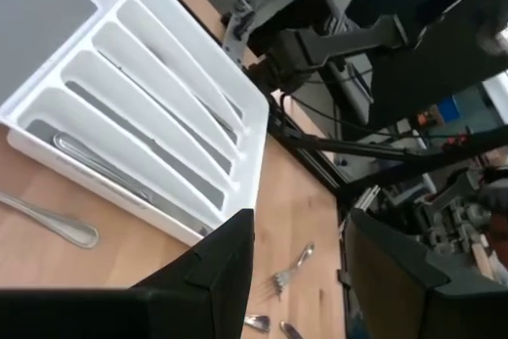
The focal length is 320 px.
For the jaws to point directly at the fork, the camera frame direction is down.
Straight-line range from the fingertips to the tray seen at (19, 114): 24.3 centimetres.
